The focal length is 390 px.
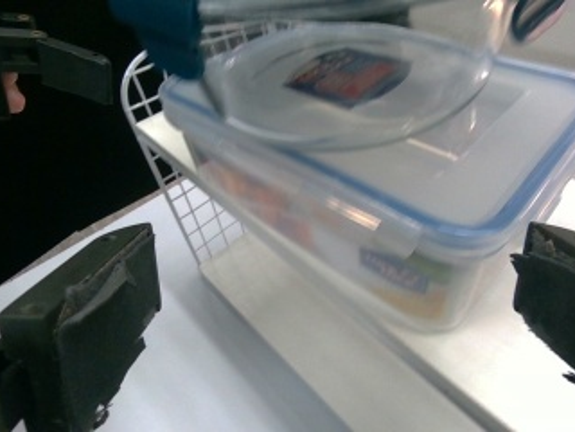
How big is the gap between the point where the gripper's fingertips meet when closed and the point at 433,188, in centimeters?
4.5

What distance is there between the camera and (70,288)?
58 millimetres

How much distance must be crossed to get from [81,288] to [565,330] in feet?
0.298

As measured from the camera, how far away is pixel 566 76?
6.66 inches

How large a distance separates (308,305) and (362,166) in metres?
0.277

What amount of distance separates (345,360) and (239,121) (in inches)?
10.12

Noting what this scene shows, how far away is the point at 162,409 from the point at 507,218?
352 millimetres

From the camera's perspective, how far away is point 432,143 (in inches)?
5.86

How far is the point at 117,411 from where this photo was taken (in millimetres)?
366

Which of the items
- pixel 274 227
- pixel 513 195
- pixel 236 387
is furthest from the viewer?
pixel 236 387

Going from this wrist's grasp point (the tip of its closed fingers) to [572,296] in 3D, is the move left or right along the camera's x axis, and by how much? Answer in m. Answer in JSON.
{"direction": "right", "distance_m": 0.044}

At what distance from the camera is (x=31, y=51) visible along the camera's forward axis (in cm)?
20.7

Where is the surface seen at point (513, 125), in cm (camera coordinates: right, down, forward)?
(9.1, -3.6, 15.2)

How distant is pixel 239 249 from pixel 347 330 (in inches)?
6.48

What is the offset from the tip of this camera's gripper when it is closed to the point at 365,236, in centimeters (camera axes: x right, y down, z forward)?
(1.6, 0.1, 3.1)

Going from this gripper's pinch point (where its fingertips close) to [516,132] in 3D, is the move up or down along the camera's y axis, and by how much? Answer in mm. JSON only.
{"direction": "up", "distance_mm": 39}

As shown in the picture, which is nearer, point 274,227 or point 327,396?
point 274,227

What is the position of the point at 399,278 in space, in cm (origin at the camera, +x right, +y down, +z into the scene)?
(4.4, 2.4, 15.1)

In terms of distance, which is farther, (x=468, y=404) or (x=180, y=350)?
(x=180, y=350)

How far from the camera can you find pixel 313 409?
0.339m

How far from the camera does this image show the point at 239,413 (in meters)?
0.349

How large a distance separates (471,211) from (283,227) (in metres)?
0.101

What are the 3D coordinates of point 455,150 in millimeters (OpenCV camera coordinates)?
(63, -25, 144)

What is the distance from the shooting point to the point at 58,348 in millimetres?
53

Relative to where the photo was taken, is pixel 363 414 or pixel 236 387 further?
pixel 236 387

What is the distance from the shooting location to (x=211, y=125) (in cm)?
18.6

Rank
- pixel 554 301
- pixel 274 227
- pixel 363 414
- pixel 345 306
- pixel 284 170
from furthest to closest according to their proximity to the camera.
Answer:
pixel 363 414 > pixel 274 227 > pixel 345 306 > pixel 284 170 > pixel 554 301
